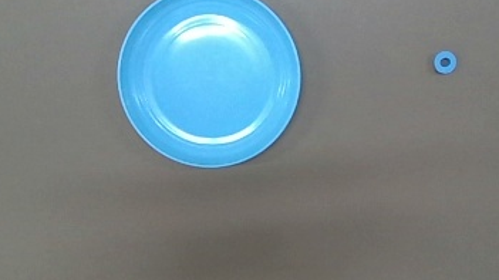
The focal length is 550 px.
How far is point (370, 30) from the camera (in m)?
0.61
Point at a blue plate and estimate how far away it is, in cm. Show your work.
Position in the image: (208, 63)
Edges: (144, 11), (274, 141)
Apparent size = sqrt((274 - 144)^2 + (141 - 11)^2) = 184 px
Actual size: about 19.9 cm
Distance from the camera = focal length * actual size / apparent size = 550 * 19.9 / 184 = 59.5 cm
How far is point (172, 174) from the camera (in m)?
0.63
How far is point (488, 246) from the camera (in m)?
0.65
